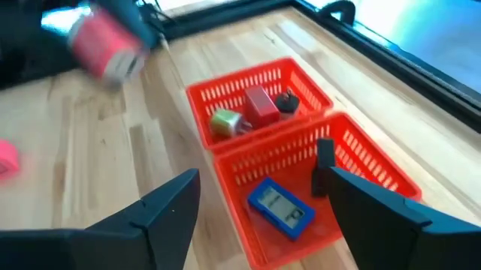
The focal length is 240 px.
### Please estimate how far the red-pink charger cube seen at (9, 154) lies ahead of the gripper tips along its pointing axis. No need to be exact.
Roughly 194 mm.

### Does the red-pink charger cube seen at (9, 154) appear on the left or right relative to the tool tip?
Left.

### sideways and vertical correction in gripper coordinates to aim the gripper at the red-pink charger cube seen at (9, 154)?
325 mm to the left; 82 mm down.

